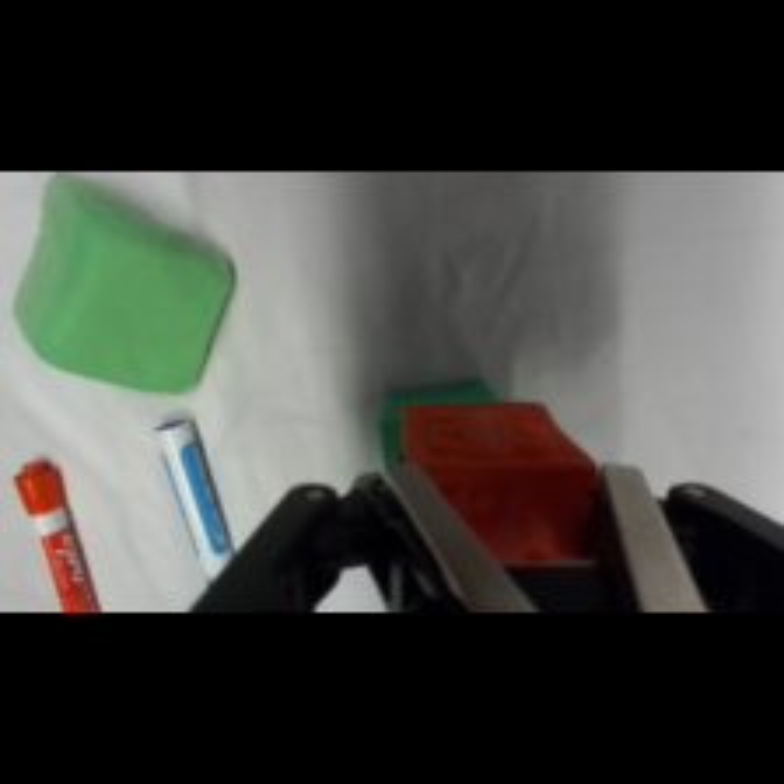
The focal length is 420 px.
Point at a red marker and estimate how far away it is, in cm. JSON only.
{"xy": [40, 484], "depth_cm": 23.8}
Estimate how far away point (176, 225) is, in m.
0.213
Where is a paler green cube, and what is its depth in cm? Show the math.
Pixel: (110, 292)
Edge pixels: (89, 375), (148, 218)
Size in the image = √((148 − 89)² + (375 − 218)²) = 168 px
Actual size ≈ 7.6 cm
Depth = focal length × actual size / size in the image = 420 × 7.6 / 168 = 19.0 cm
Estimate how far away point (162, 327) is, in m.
0.199
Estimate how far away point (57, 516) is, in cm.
24.5
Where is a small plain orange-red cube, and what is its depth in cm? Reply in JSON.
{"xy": [509, 470], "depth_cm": 11.3}
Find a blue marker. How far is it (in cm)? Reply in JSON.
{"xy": [183, 456], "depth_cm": 22.6}
